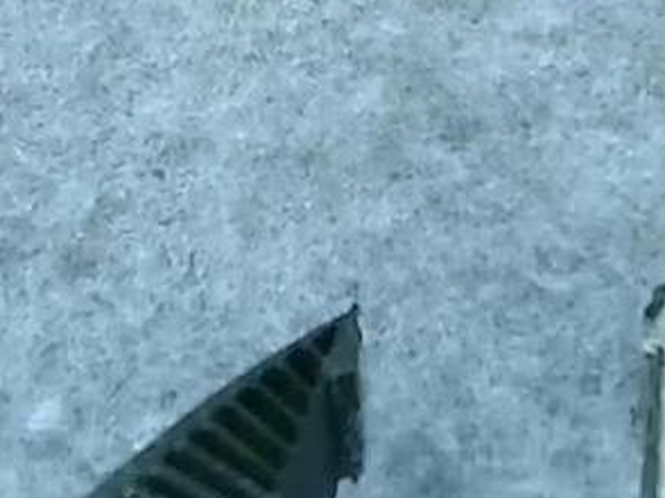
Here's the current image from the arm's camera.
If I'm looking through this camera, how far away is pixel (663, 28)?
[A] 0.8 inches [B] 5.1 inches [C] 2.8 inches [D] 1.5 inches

[B]

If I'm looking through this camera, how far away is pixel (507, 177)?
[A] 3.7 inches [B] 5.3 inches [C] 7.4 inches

[B]

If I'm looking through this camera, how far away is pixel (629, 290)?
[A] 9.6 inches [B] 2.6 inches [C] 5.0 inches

[C]

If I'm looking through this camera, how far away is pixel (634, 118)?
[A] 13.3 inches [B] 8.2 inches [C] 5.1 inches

[C]

